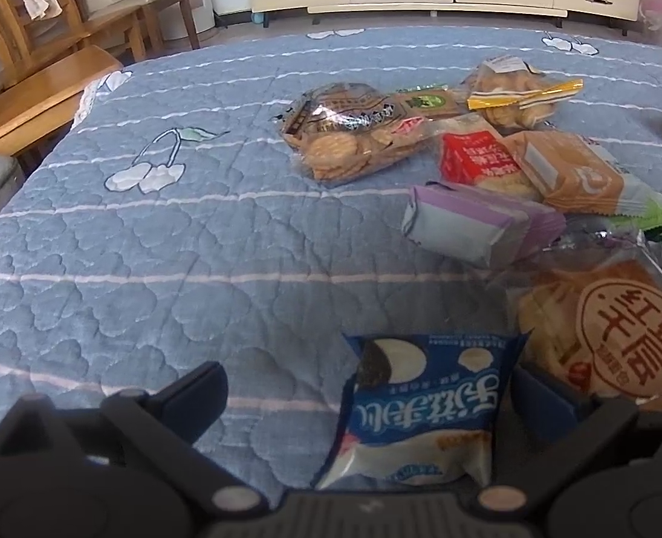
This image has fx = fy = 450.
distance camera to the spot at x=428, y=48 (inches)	16.7
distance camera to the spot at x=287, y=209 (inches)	9.8
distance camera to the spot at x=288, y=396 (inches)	6.6
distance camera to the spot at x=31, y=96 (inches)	30.3
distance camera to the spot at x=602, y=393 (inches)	4.5
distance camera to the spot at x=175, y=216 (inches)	10.2
